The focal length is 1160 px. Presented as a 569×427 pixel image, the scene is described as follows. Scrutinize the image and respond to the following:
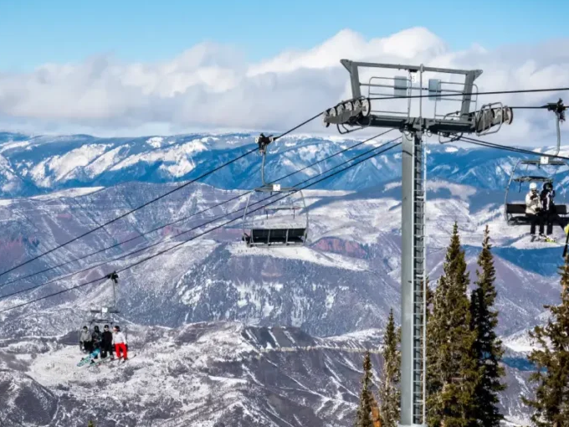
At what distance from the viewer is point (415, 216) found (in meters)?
40.0

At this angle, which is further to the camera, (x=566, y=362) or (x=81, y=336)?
(x=566, y=362)

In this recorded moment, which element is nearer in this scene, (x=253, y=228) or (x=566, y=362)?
(x=253, y=228)

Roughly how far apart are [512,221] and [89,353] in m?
25.3

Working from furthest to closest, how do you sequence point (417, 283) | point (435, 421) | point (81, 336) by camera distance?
point (435, 421) → point (81, 336) → point (417, 283)

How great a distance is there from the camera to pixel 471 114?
42633 millimetres

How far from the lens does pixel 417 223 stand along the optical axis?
4007cm

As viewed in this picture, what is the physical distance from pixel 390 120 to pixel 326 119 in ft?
10.7

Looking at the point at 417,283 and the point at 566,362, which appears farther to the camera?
the point at 566,362

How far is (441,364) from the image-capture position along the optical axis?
80.0 m

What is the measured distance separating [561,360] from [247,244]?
39.1 meters

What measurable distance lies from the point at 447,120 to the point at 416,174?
9.12ft

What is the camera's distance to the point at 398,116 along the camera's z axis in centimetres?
4062

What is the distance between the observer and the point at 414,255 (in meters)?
39.9

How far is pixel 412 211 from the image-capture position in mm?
39654

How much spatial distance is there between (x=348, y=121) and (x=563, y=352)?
44243 millimetres

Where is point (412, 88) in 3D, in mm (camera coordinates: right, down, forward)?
(4522, -4409, 41239)

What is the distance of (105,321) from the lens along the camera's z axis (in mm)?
57415

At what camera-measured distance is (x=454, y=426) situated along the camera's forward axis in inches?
3065

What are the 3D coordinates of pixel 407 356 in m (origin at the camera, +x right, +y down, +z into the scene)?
(4.15, 4.81, 39.38)

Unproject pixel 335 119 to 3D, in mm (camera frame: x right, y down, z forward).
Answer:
(1832, -3411, 42294)

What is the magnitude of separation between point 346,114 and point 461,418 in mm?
41393

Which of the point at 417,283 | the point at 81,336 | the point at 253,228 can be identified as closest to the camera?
the point at 417,283
